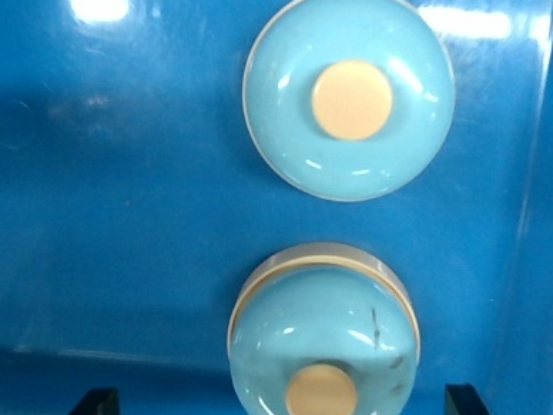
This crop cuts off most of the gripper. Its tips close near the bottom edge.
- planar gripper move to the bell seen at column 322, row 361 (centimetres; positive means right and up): (1.2, 1.4)
